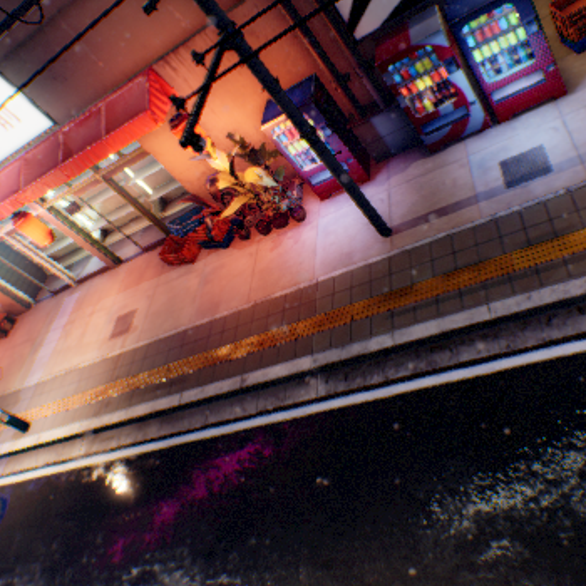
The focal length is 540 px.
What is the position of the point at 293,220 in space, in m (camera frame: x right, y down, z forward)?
(0.02, -1.54, 10.78)

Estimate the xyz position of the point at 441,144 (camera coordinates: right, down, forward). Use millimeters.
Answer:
(2620, -2652, 9160)

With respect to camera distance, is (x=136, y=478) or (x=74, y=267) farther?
(x=74, y=267)

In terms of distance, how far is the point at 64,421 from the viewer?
11.6 m

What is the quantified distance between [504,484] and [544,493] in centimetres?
41

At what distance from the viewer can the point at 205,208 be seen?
11.8 m

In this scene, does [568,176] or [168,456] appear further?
[168,456]

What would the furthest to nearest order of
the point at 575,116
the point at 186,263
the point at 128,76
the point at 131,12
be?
the point at 186,263 → the point at 128,76 → the point at 131,12 → the point at 575,116

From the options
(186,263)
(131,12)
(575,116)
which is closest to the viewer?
(575,116)

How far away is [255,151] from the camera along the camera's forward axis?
10.1 metres

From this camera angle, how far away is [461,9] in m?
7.50

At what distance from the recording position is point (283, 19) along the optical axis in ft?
27.8

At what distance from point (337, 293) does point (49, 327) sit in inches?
372

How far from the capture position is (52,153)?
10.8 meters

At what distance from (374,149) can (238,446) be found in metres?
5.73

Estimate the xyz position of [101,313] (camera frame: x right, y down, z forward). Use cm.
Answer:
(-471, 42, 1343)

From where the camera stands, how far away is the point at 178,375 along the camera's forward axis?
10.2m

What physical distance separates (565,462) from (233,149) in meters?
7.96

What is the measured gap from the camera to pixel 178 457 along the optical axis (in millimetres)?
9274

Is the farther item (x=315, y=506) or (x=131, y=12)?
(x=131, y=12)

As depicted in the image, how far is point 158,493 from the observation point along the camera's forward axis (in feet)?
29.9

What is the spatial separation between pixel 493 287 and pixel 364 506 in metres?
3.20

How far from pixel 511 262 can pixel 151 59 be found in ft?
23.9
